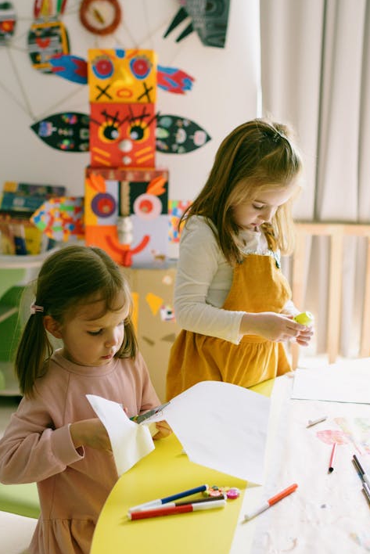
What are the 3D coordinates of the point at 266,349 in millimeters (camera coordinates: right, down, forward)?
(175, 154, 1413)

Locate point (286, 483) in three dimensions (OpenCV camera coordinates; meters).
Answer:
(0.14, 0.27, 0.89)

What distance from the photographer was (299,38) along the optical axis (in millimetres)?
2467

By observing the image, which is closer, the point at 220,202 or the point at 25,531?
the point at 25,531

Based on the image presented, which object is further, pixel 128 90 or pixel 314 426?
pixel 128 90

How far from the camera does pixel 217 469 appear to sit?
34.8 inches

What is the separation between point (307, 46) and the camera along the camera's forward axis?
244 cm

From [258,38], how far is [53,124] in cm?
90

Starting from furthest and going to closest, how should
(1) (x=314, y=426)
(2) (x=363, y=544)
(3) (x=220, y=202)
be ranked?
(3) (x=220, y=202) → (1) (x=314, y=426) → (2) (x=363, y=544)

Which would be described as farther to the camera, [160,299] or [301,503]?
[160,299]

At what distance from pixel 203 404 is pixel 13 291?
1884 millimetres

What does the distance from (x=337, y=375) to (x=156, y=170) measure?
1307 mm

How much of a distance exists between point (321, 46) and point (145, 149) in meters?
0.78

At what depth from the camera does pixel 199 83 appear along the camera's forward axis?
2610mm

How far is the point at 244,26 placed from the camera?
8.37 ft

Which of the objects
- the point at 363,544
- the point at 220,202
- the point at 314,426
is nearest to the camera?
the point at 363,544

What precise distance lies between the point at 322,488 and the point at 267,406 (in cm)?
24

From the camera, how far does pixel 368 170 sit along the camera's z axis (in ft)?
8.24

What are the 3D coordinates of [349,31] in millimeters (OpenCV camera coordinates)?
(612, -915, 2397)

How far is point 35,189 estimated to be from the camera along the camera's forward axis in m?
2.77

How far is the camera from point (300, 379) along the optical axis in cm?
127

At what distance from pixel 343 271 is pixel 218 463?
1823 millimetres

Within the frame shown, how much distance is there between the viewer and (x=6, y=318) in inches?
112
